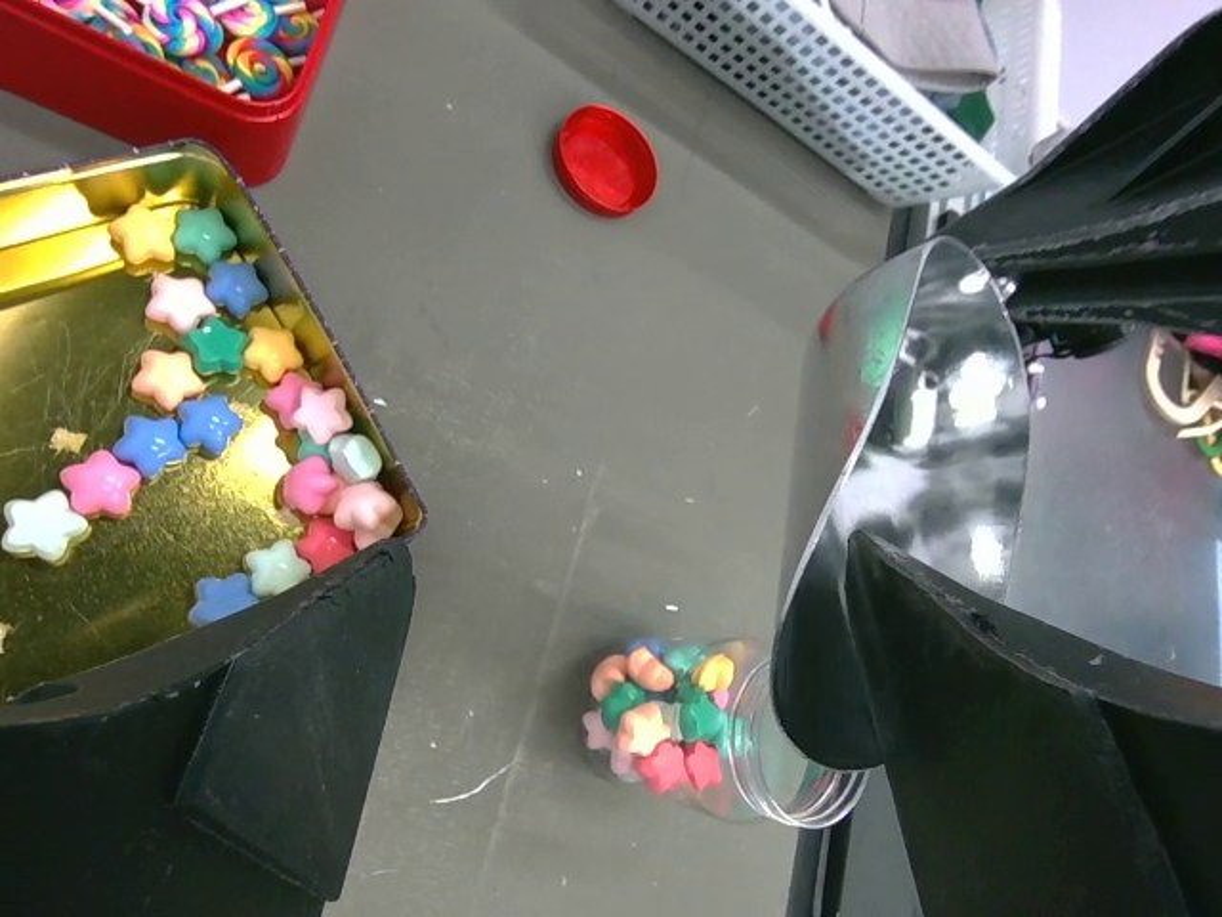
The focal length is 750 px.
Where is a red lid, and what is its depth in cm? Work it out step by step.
Pixel: (604, 161)
Endpoints: (565, 122), (645, 202)
Apparent span = √((645 − 565)² + (202 − 122)²) = 113 px
True span ≈ 6.4 cm
Depth = focal length × true span / apparent span = 750 × 6.4 / 113 = 42.5 cm
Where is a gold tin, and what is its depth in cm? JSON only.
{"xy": [73, 333], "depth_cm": 28.2}
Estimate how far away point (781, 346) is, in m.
0.491
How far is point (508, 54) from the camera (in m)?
0.420
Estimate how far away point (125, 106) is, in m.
0.287
